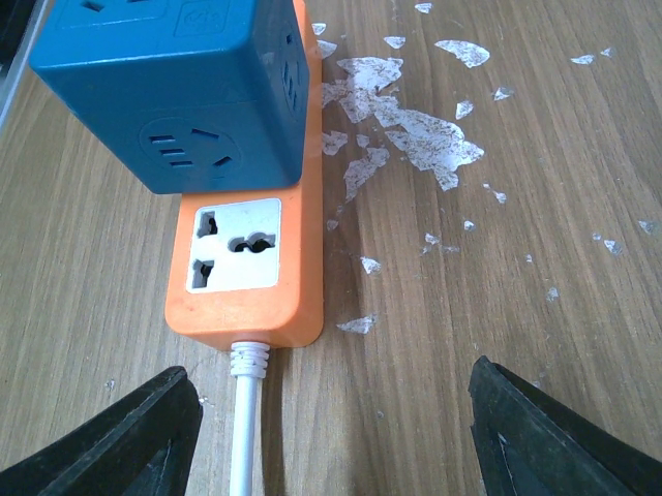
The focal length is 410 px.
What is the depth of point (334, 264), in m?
0.165
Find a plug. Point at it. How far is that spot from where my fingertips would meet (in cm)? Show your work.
Where the fingertips would meet: pixel (334, 388), depth ≈ 9.6 cm
Plug: pixel (191, 88), depth ≈ 10.3 cm
Ahead = object depth - fingertip depth = 10.3 - 9.6 = 0.7 cm
Right of the fingertips ≈ -3.7 cm
Down from the fingertips ≈ -7.4 cm
Distance = √(ahead² + right² + down²) = √(0.7² + (-3.7)² + (-7.4)²) = 8.3 cm
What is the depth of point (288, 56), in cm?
12.8
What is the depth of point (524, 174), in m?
0.164
